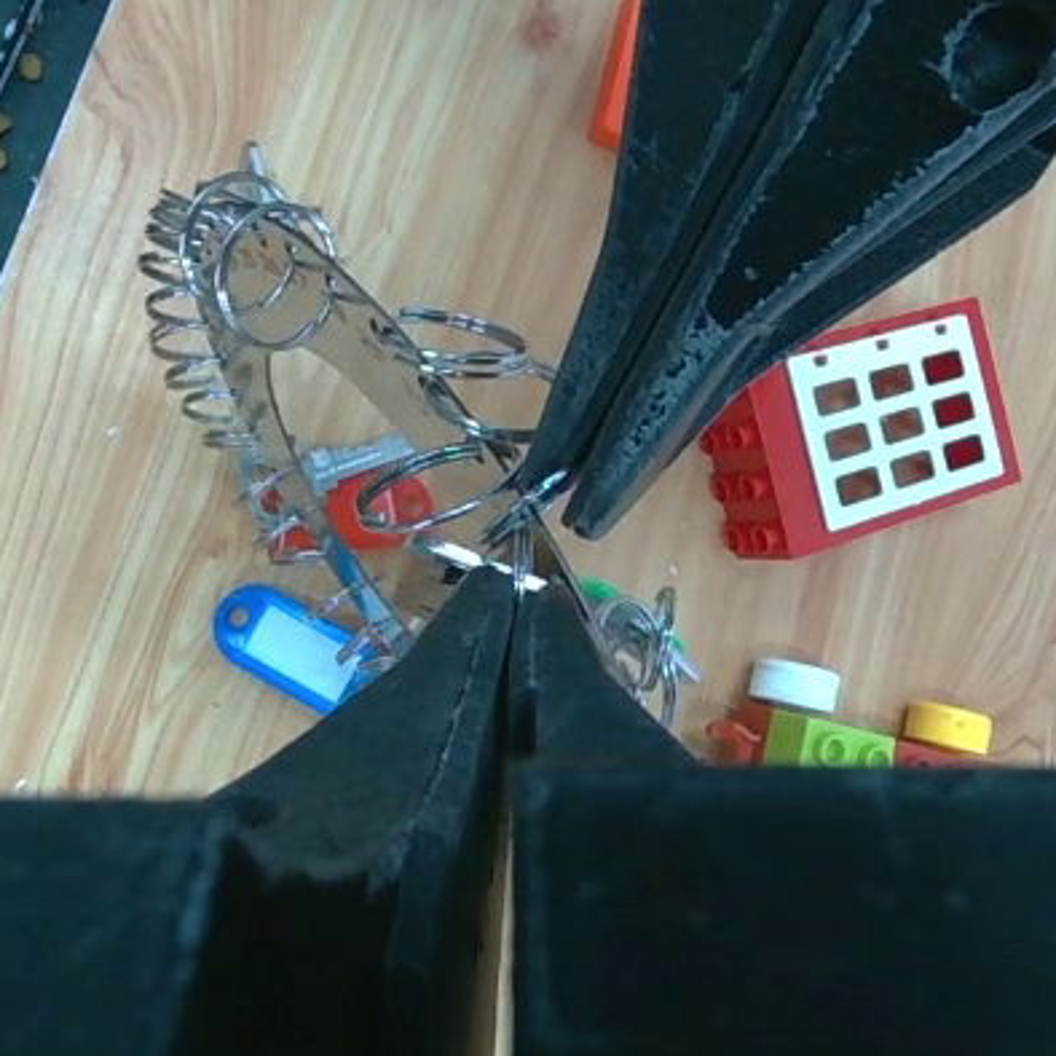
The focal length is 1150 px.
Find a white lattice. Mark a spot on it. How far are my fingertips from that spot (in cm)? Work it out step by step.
Where the fingertips would meet: pixel (515, 602), depth: about 14.9 cm
White lattice: pixel (893, 400), depth: about 36.3 cm
Forward = object depth - fingertip depth = 36.3 - 14.9 = 21.4 cm
Right of the fingertips: about 11.1 cm
Down from the fingertips: about -3.7 cm
Straight-line distance = sqrt(forward^2 + right^2 + down^2) = sqrt(21.4^2 + 11.1^2 + (-3.7)^2) = 24.4 cm
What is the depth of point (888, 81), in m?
0.097
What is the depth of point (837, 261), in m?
0.112
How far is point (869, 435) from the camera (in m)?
0.358
